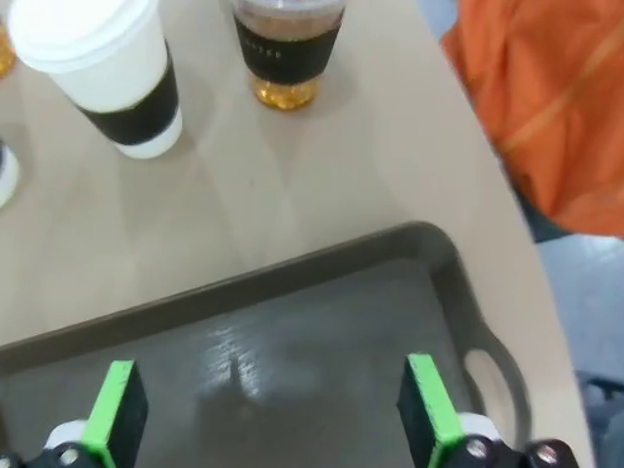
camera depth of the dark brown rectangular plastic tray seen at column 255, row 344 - 32 cm
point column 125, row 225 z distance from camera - 34 cm
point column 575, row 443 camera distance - 32 cm
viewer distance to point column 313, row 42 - 27 cm
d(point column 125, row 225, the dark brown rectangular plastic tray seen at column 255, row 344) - 14 cm
